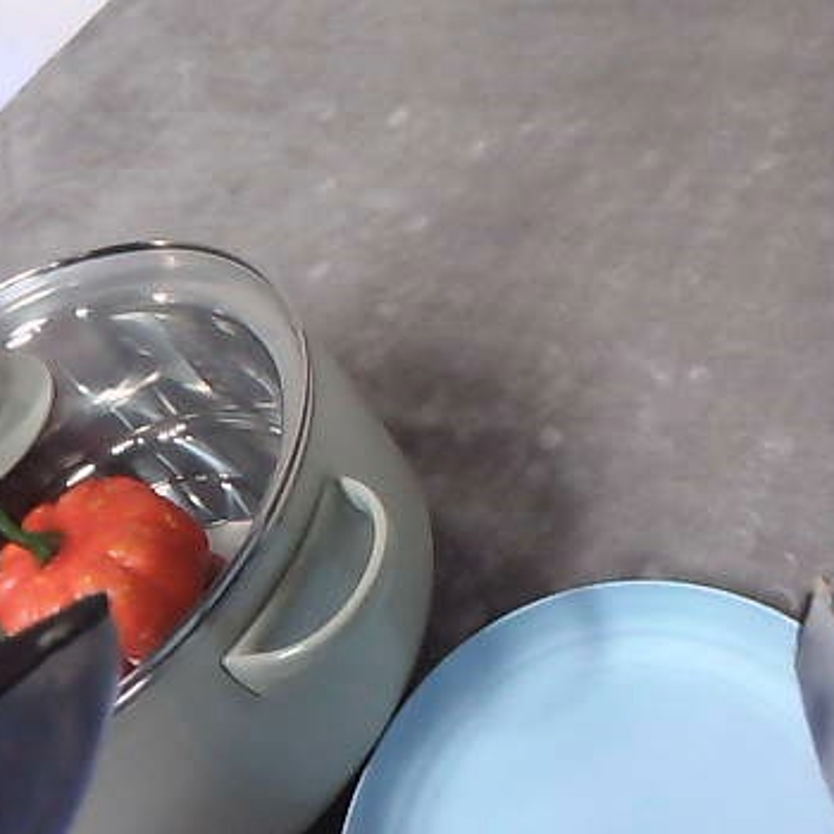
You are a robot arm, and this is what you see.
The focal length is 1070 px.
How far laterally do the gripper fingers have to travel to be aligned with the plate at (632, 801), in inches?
2.4 to the right

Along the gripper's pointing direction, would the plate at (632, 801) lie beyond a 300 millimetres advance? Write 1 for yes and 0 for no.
0

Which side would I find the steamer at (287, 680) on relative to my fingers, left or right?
left

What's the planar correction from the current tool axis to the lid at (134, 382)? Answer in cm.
14.8 to the left; 9.2 down

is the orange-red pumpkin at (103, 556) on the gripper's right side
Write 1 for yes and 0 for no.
0

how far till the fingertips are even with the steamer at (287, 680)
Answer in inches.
6.5

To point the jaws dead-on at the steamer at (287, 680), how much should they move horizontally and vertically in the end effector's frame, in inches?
2.1 to the left; 4.9 down

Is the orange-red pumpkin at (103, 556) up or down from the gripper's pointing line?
down

